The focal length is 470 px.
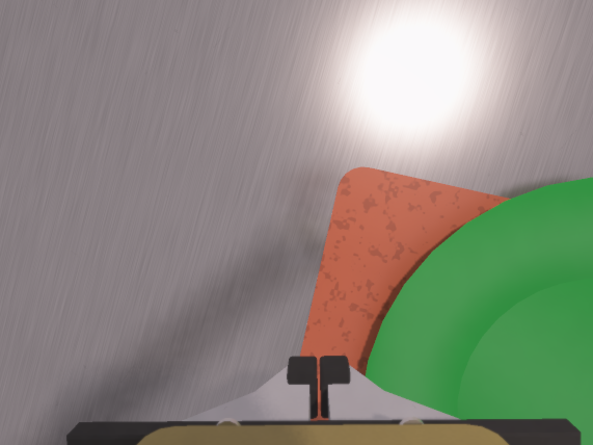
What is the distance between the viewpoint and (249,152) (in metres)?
0.254

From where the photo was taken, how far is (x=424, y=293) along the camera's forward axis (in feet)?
0.788

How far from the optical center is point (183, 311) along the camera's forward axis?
261mm

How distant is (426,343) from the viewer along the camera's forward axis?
0.244 metres

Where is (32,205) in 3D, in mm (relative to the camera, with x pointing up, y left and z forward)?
(9, 145, 261)

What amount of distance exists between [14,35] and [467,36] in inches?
9.50

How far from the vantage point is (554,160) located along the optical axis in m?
0.248

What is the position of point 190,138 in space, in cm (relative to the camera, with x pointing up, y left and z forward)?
(4.5, 5.7, 25.5)

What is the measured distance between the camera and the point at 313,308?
0.843 feet

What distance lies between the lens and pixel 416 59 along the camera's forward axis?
0.811 feet

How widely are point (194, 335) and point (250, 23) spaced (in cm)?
17.1

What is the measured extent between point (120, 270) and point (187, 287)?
38mm

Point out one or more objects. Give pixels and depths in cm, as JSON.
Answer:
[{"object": "plate", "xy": [527, 318], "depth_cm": 24.9}]

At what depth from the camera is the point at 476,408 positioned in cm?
25.3

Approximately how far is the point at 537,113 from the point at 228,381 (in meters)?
0.220

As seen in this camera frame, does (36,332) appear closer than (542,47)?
No
